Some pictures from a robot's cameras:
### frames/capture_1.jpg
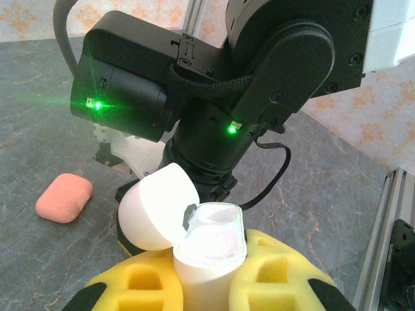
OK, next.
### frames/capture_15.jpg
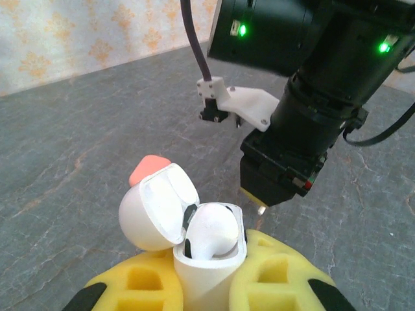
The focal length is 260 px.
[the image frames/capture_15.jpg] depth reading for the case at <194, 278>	6.5 cm
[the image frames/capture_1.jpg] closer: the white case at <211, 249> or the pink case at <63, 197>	The white case
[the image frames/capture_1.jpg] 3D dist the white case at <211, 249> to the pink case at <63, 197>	26.4 cm
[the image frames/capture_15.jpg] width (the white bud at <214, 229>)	1.5 cm
